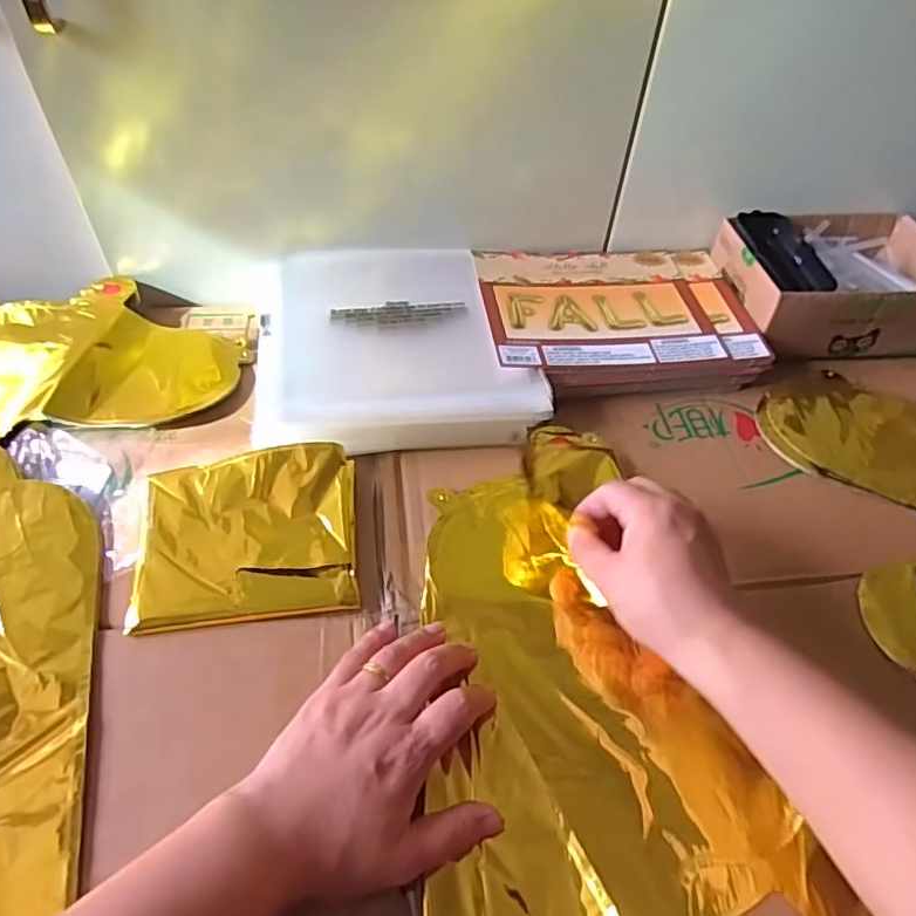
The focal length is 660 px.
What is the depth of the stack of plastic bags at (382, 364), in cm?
54.4
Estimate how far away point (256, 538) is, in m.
0.43
